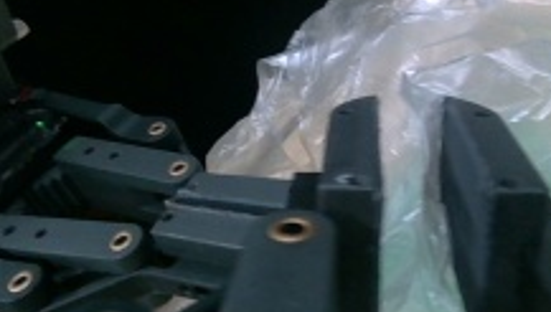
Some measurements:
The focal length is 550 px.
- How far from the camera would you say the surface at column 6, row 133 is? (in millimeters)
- approximately 180 mm
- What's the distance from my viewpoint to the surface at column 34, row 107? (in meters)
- approximately 0.189 m
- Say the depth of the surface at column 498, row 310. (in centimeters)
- approximately 7.8 cm
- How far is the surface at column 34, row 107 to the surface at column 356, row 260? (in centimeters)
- approximately 14.4 cm
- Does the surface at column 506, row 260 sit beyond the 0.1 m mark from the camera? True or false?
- false
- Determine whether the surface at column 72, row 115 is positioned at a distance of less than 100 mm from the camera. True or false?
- false
